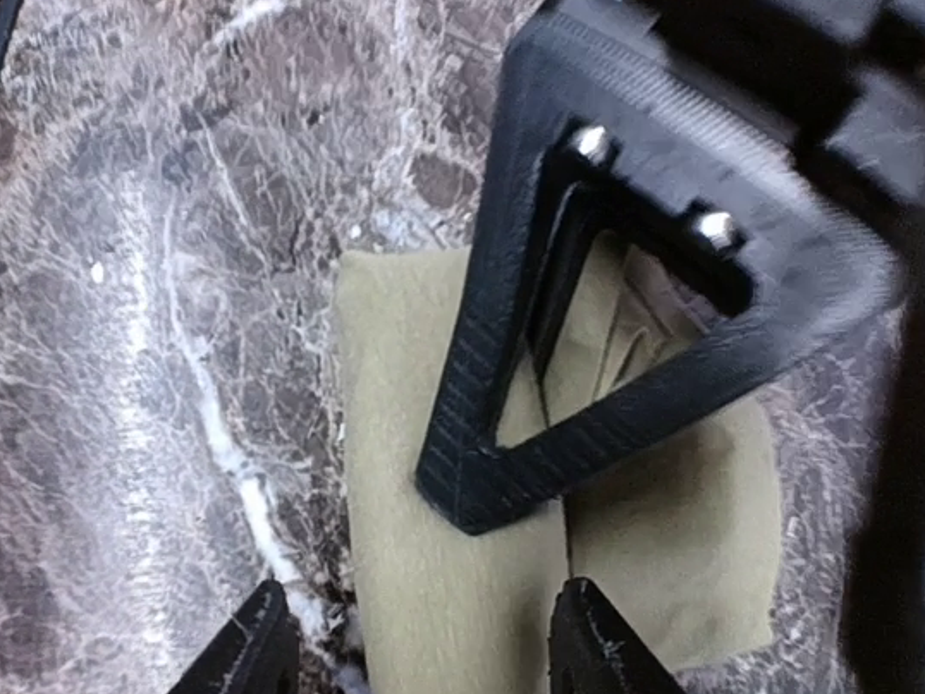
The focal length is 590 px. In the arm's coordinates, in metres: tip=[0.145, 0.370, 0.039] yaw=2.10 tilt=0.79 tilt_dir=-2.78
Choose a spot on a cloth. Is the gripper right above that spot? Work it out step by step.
Cloth: at (674, 535)
Spot straight below the gripper: (422, 637)
Error right in the picture ≈ 0.058 m
Error up in the picture ≈ 0.016 m
Picture right, in the arm's axes = (cos(yaw), sin(yaw)) = (cos(2.10), sin(2.10)) = (-0.505, 0.863)
Picture up, in the arm's axes = (-sin(yaw), cos(yaw)) = (-0.863, -0.505)
Move = error right * picture right + error up * picture up = 0.058 * (-0.505, 0.863) + 0.016 * (-0.863, -0.505) = (-0.043, 0.042) m
New position = tip + move = (0.145, 0.370) + (-0.043, 0.042) = (0.102, 0.412) m
Length of the move = sqrt((-0.043)^2 + 0.042^2) = 0.060 m
Lined up (within 0.02 m)? 0.060 >= 0.02, so no
